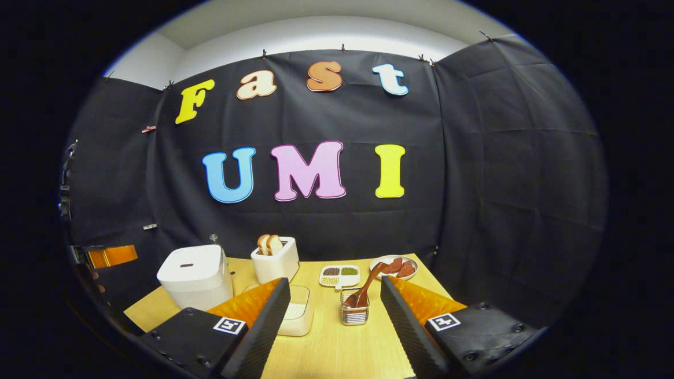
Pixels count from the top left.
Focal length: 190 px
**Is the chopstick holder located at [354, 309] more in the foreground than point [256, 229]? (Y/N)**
Y

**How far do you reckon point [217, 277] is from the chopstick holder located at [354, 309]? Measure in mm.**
391 mm

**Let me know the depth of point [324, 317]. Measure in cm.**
43.3 cm

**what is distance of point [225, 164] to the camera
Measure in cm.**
84.6 cm

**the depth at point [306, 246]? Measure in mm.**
927 mm

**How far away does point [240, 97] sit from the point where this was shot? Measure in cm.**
83.7 cm

